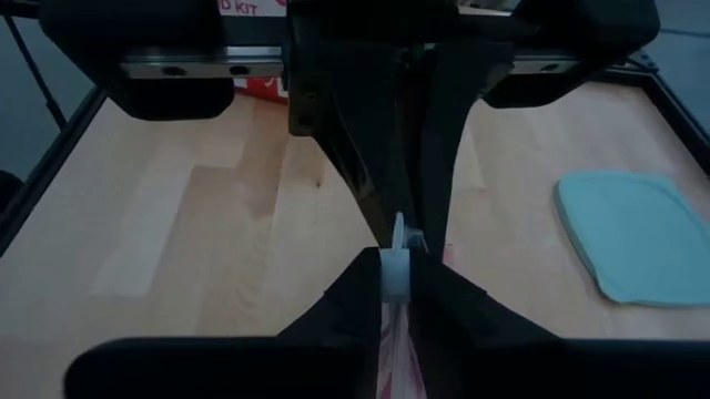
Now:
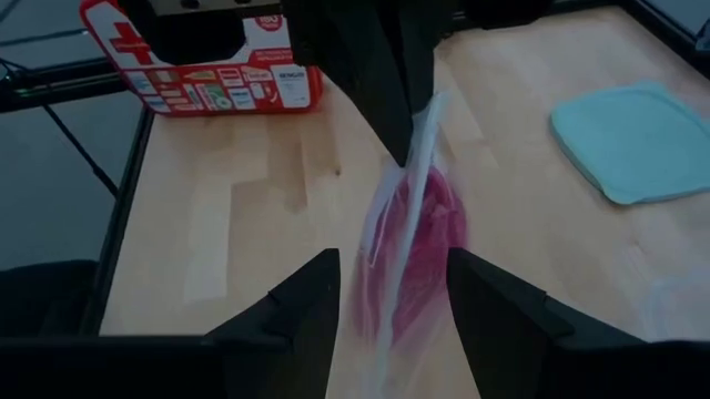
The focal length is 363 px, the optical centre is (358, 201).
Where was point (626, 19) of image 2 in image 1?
[646, 105]
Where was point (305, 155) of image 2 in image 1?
[287, 155]
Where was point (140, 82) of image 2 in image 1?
hidden
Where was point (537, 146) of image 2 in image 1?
[537, 212]
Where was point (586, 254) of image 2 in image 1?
hidden
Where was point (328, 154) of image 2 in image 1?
[313, 161]
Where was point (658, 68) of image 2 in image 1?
[670, 163]
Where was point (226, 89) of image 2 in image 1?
hidden
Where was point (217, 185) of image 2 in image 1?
[177, 163]
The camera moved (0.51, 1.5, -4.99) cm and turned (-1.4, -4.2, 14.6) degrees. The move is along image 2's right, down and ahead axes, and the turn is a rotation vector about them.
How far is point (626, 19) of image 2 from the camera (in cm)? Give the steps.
In image 1: (646, 105)
Lens distortion: small
Corrected for the turn = (646, 105) rotated by (1.4, 4.2, -14.6) degrees = (657, 11)
Parallax in x = 657 - 626 = 31 px
Pixels from centre = 657 - 358 = 299 px
Depth = (focal length * move right - pixels from centre * move ahead) / parallax = (363 * 0.51 - 299 * (-4.99)) / 31 = (185.13 - (-1492.01)) / 31 = 1677.14 / 31 = 54.1 cm
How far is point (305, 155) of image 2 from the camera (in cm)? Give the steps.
In image 1: (287, 155)
Lens distortion: small
Corrected for the turn = (287, 155) rotated by (1.4, 4.2, -14.6) degrees = (304, 163)
Parallax in y = 163 - 155 = 8 px, too small to triangulate
Estimated depth ~ 43.4 cm
